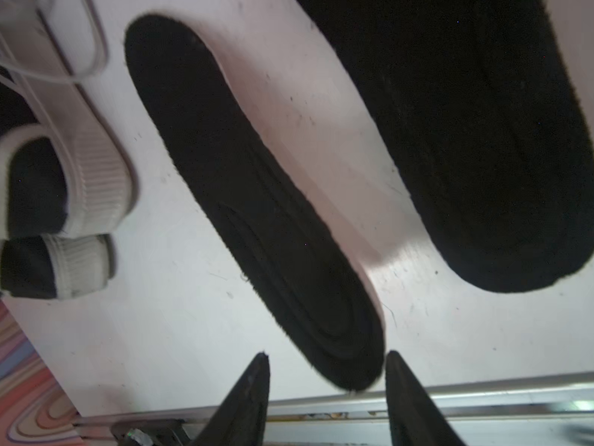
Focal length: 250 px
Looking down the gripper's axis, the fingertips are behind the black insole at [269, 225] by 77 mm.
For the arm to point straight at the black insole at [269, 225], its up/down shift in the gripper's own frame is 16 mm up.
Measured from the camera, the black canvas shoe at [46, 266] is 215 mm away.
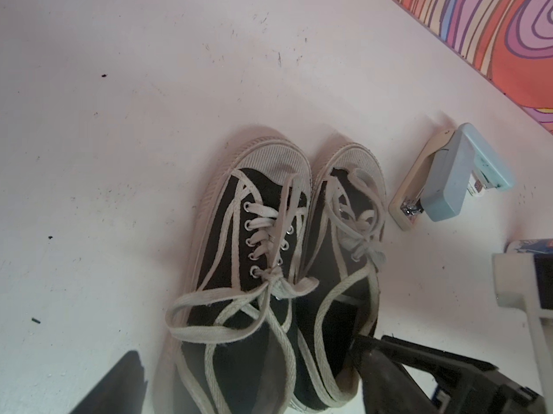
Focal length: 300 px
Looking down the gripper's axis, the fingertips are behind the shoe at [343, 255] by 134 mm.
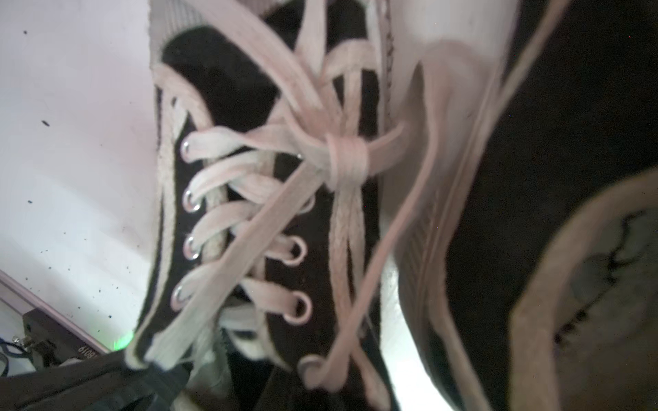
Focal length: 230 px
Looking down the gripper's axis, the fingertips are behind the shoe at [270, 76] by 8 mm.
